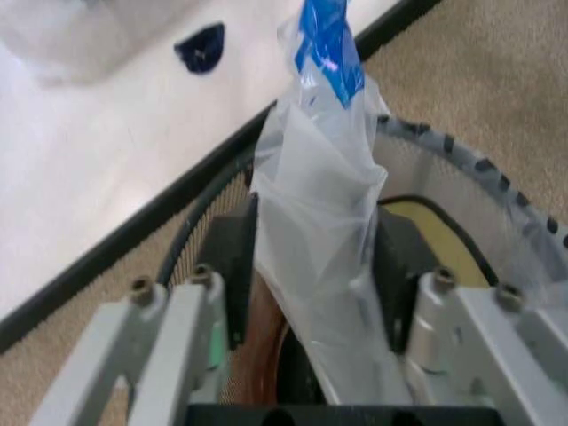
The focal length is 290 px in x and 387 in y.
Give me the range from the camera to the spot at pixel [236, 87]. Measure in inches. Roughly 17.0 in from the viewpoint.
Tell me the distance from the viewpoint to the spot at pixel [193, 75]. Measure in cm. Depth: 38.5 cm.
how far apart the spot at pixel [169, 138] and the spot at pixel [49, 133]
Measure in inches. Roughly 5.5 in.
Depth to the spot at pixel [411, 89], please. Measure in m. It's about 0.497 m away.
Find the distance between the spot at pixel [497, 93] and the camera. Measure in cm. I'd estimate 45.6 cm.
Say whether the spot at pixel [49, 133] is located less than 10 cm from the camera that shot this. No.
